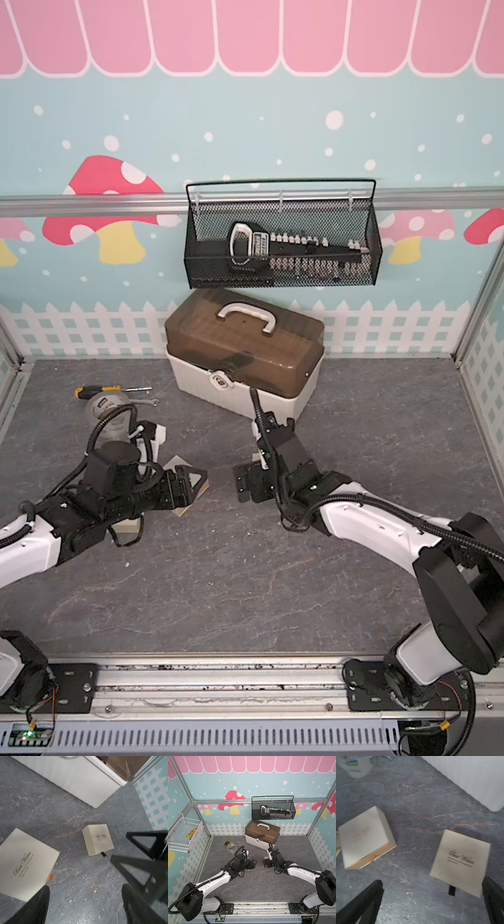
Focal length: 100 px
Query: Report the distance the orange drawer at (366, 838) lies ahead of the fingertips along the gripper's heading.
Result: ~4.5 inches.
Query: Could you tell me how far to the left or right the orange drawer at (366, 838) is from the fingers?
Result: 5.2 inches to the left.
